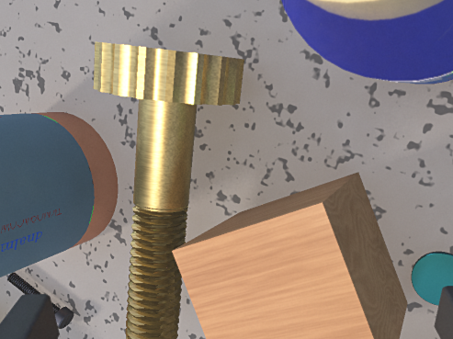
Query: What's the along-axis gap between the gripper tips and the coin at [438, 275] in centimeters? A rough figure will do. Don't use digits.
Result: five centimetres
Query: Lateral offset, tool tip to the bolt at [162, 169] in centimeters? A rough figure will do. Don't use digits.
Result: left: three centimetres
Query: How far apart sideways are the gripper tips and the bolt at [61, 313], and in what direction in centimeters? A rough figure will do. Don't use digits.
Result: left: nine centimetres
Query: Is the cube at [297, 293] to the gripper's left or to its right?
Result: right
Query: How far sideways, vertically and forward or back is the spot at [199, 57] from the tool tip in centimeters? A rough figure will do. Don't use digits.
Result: left: one centimetre, up: four centimetres, forward: six centimetres
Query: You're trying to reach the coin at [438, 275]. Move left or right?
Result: right
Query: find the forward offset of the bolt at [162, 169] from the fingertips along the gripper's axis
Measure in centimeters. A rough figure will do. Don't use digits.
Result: seven centimetres
